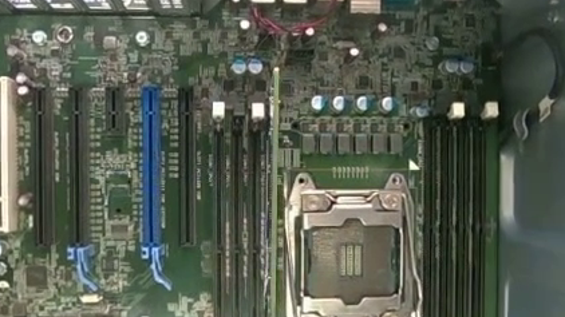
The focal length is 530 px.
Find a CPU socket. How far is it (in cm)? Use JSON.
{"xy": [350, 249], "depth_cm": 31.2}
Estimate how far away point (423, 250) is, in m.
0.317
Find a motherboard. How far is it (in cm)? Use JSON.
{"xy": [180, 186], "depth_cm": 30.8}
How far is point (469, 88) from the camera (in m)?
0.317
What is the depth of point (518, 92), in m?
0.300
